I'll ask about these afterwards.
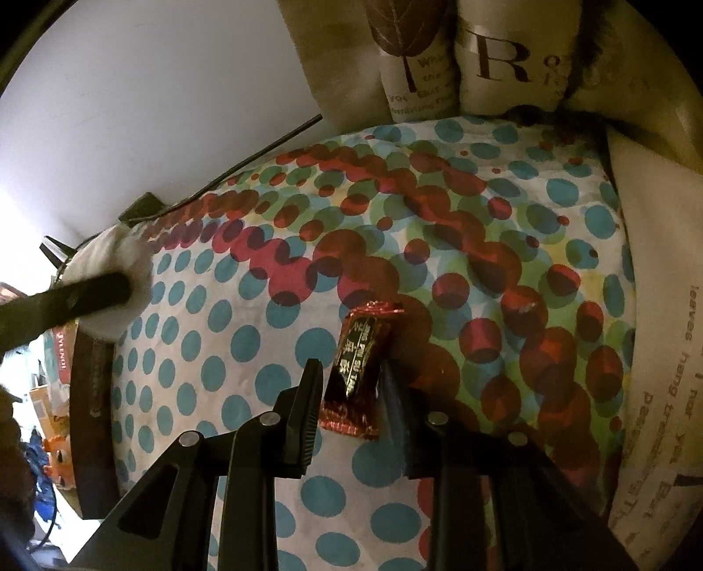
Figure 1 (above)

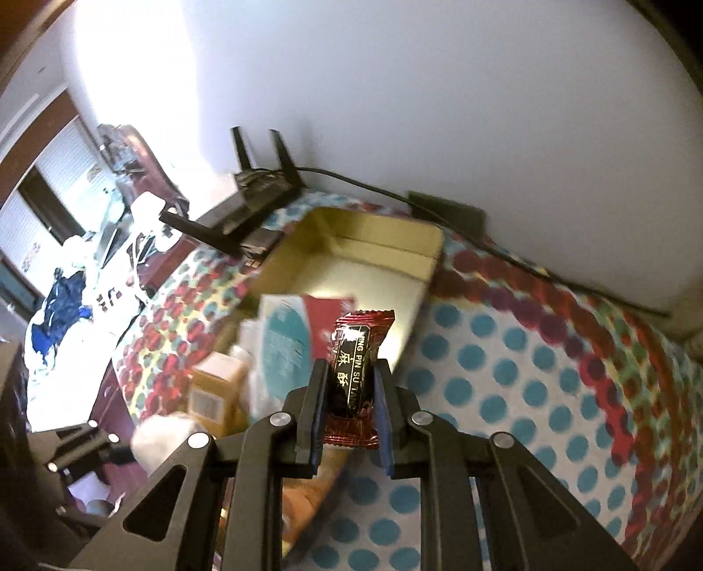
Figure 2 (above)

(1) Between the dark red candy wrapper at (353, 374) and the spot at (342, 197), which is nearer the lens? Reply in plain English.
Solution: That's the dark red candy wrapper at (353, 374).
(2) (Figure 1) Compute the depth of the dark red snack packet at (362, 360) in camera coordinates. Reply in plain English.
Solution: Looks like 112 mm.
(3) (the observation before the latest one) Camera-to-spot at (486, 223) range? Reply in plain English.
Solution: About 141 mm.
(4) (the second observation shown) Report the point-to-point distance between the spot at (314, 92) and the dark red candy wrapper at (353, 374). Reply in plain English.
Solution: I'd say 323 mm.
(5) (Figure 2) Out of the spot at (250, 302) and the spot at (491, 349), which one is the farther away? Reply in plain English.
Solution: My answer is the spot at (250, 302).
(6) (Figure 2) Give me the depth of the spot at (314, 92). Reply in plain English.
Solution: Close to 260 mm.
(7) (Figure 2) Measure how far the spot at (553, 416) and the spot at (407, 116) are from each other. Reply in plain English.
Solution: Straight line: 311 mm.
